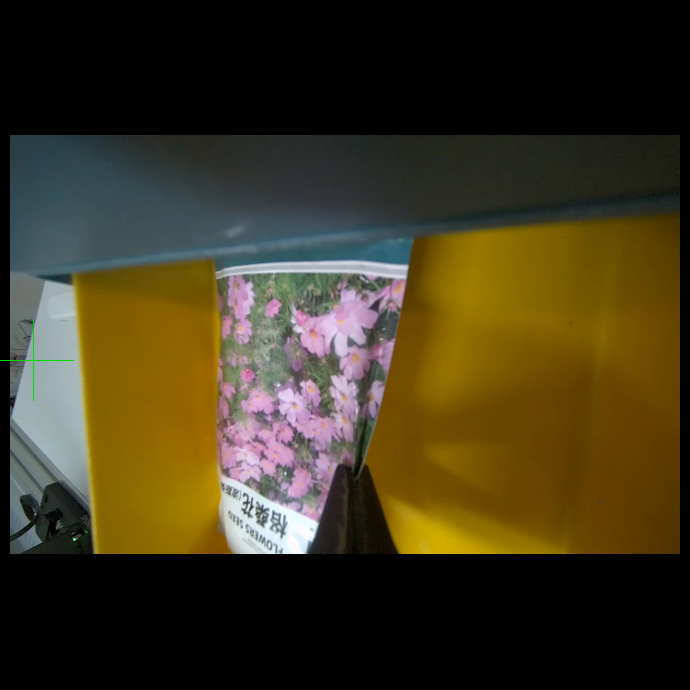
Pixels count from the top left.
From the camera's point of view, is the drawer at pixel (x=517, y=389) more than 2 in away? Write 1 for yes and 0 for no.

1

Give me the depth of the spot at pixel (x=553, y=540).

3.5 in

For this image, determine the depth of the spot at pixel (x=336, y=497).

3.0 in

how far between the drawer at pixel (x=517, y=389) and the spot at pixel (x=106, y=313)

6.2 in

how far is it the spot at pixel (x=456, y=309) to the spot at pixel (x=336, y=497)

3.0 in

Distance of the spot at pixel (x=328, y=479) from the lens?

4.0 in

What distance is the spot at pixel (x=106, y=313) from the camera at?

3.5 in

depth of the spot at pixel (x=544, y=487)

3.4 in

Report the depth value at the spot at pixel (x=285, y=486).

4.3 in

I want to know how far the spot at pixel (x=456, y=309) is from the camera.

3.6 in

